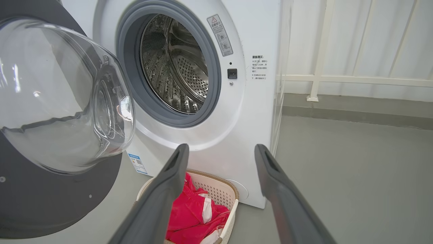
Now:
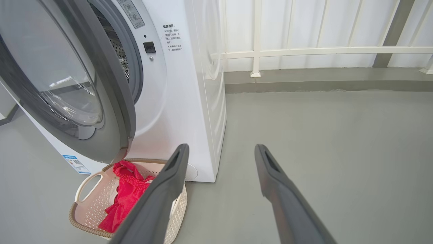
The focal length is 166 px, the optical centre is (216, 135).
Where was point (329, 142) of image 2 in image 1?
[400, 187]
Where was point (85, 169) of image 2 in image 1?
[143, 169]
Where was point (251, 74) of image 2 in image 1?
[308, 98]
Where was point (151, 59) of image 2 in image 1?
[231, 84]
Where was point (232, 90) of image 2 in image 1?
[285, 113]
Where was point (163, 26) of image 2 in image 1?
[253, 57]
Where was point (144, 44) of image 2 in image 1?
[228, 70]
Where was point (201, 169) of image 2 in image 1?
[253, 192]
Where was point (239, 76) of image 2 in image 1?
[294, 99]
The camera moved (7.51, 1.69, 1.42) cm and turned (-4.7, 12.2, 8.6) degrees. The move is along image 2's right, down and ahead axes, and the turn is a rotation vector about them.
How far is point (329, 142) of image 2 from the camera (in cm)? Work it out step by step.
Same point in image 1: (400, 187)
Lens distortion: too large to triangulate
Depth ≈ 72.8 cm
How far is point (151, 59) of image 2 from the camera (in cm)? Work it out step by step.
Same point in image 1: (231, 84)
Lens distortion: small
Without the rotation = (231, 84) rotated by (4.7, -12.2, -8.6) degrees = (186, 69)
Disparity in x = 186 - 151 = 35 px
Pixels from centre = 186 - 216 = -30 px
Depth = (focal length * move right - pixels from centre * move ahead) / disparity = (166 * 7.51 - (-30) * 1.42) / 35 = (1246.66 - (-42.6)) / 35 = 1289.26 / 35 = 36.8 cm
